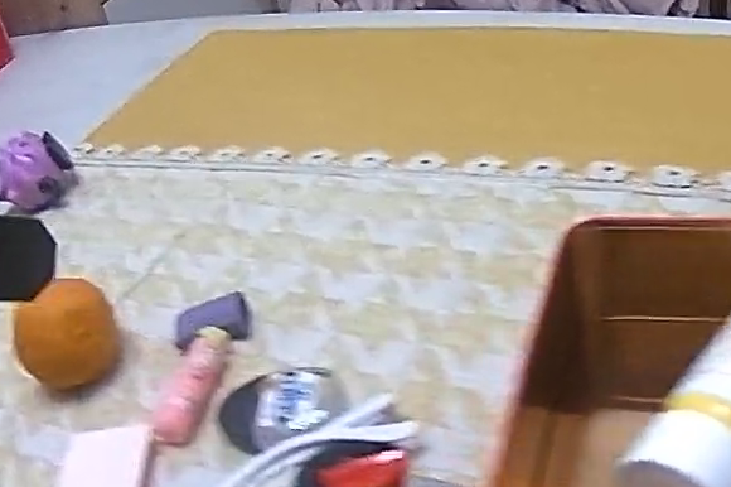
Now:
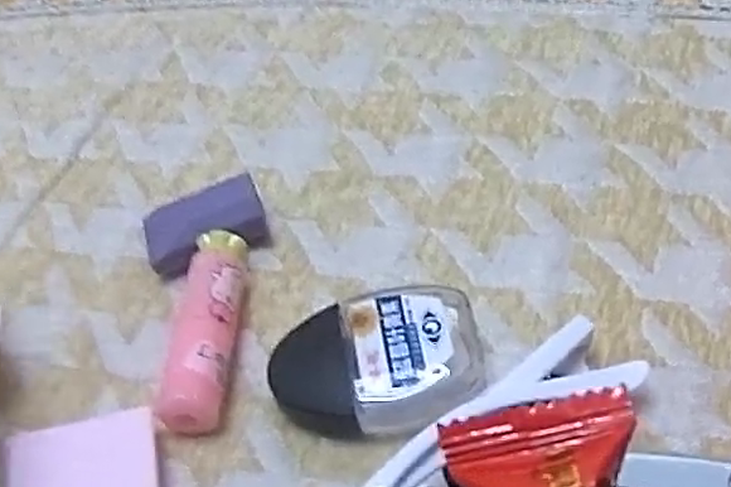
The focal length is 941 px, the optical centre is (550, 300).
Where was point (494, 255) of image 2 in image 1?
[374, 353]
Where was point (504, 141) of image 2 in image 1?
[408, 279]
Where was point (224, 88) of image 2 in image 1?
[251, 232]
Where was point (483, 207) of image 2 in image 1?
[378, 322]
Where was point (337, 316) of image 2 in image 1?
[261, 381]
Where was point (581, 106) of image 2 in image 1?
[468, 256]
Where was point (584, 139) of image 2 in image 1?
[460, 279]
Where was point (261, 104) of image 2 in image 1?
[270, 244]
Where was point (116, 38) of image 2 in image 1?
[194, 189]
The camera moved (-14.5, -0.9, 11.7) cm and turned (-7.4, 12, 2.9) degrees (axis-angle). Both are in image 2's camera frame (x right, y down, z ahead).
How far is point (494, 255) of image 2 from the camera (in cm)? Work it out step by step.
Same point in image 1: (374, 353)
Lens distortion: small
With the camera's turn undone = (374, 353) rotated by (7.4, -12, -2.9) degrees = (158, 245)
Disparity in x = 158 − 494 = -336 px
Pixels from centre = 158 − 550 = -392 px
Depth = (focal length × move right − pixels from centre × move ahead) ÷ disparity = (941 × (-14.5) − (-392) × 11.7) ÷ (-336) = (-13644.5 − (-4586.4)) ÷ (-336) = -9058.1 ÷ (-336) = 27.0 cm
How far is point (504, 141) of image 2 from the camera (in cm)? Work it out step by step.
Same point in image 1: (408, 279)
Lens distortion: small
With the camera's turn undone = (408, 279) rotated by (7.4, -12, -2.9) degrees = (189, 164)
Disparity in x = 189 − 504 = -315 px
Pixels from centre = 189 − 550 = -361 px
Depth = (focal length × move right − pixels from centre × move ahead) ÷ disparity = (941 × (-14.5) − (-361) × 11.7) ÷ (-315) = (-13644.5 − (-4223.7)) ÷ (-315) = -9420.8 ÷ (-315) = 29.9 cm
